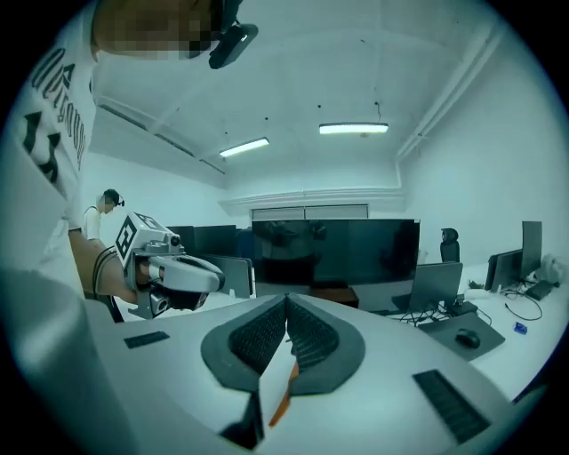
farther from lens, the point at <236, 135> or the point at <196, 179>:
The point at <196, 179>
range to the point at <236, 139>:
294 cm
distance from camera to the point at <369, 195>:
290 cm
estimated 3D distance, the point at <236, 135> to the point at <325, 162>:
239 cm
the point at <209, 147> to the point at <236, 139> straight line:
90 cm
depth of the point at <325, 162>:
330 cm
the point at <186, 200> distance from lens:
300 cm
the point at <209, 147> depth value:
313 cm
